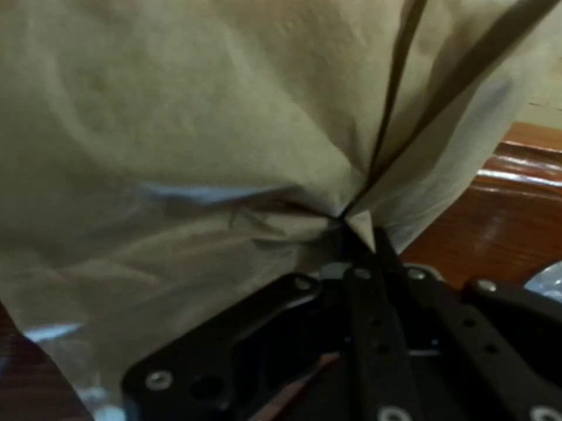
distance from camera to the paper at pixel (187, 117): 14 centimeters.
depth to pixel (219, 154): 14 centimeters.
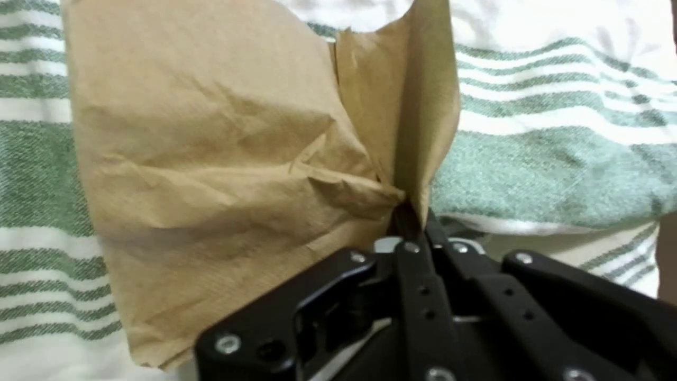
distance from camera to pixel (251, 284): 16 centimeters.
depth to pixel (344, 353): 12 centimeters.
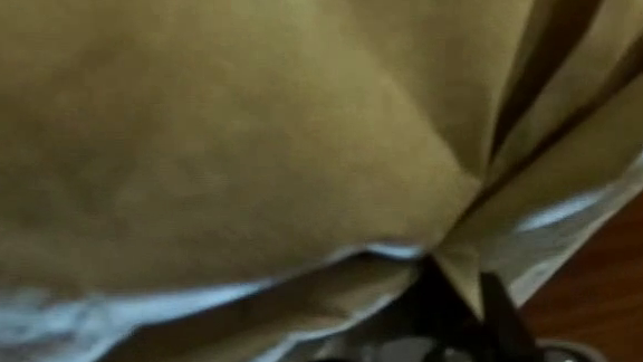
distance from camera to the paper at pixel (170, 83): 14 centimeters.
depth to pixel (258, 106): 14 centimeters.
